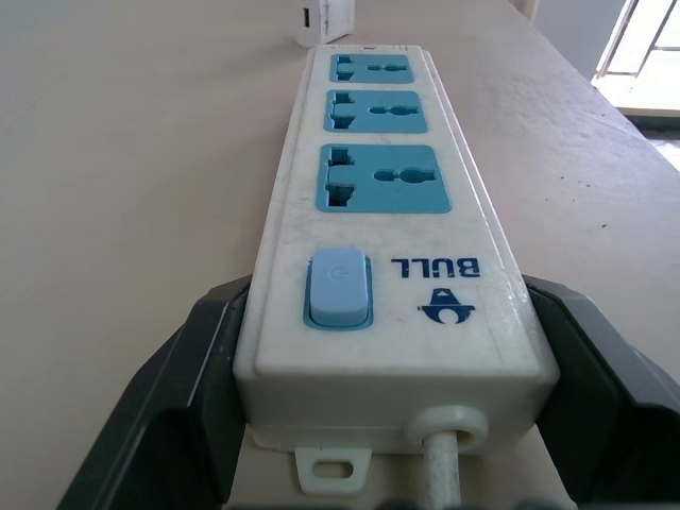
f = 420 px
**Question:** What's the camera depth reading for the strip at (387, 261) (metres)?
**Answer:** 0.088 metres

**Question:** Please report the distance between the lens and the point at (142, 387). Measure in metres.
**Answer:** 0.062 metres

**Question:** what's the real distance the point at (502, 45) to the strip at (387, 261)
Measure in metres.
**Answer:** 0.258 metres

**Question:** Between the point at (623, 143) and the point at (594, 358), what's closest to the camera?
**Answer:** the point at (594, 358)

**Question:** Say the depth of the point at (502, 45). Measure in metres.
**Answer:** 0.278 metres

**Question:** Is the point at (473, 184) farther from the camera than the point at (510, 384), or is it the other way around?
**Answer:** the point at (473, 184)

